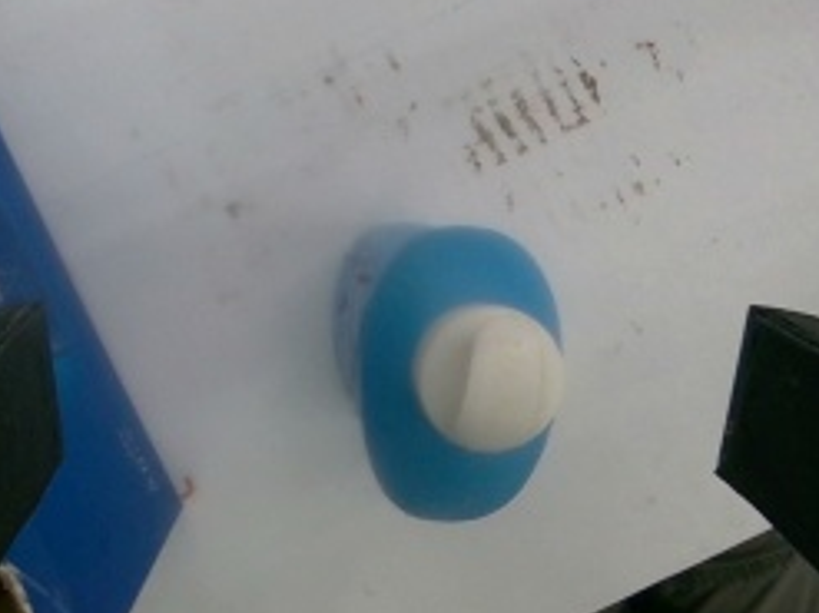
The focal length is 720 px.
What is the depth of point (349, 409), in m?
0.349
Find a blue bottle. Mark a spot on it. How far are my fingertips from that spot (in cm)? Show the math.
Where the fingertips would meet: pixel (376, 326), depth ≈ 11.4 cm
Blue bottle: pixel (449, 336), depth ≈ 15.9 cm
Forward = object depth - fingertip depth = 15.9 - 11.4 = 4.5 cm
Right of the fingertips ≈ 2.0 cm
Down from the fingertips ≈ 0.5 cm
Distance = √(forward² + right² + down²) = √(4.5² + 2.0² + 0.5²) = 4.9 cm
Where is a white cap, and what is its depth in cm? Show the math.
Pixel: (489, 369)
Edges: (416, 379), (562, 379)
Apparent size = 562 - 416 = 146 px
Real size ≈ 3.2 cm
Depth = focal length · real size / apparent size = 720 · 3.2 / 146 = 15.8 cm
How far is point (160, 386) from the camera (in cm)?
34.7
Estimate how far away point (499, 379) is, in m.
0.152
